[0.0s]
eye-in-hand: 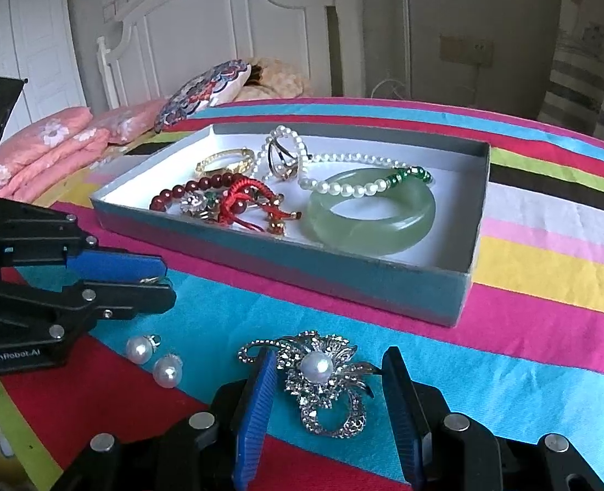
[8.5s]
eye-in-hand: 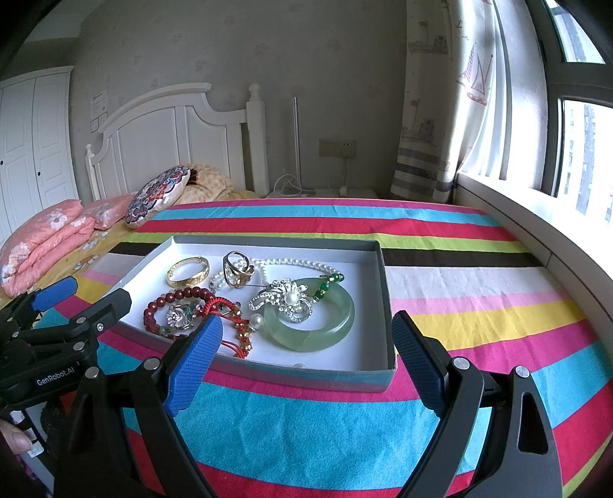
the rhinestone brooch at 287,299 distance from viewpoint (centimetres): 19.7
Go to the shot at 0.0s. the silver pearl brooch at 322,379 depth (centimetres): 11.1
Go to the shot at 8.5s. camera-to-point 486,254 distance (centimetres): 29.3
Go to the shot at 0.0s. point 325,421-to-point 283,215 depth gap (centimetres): 11.3
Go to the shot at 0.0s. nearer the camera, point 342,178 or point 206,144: point 342,178
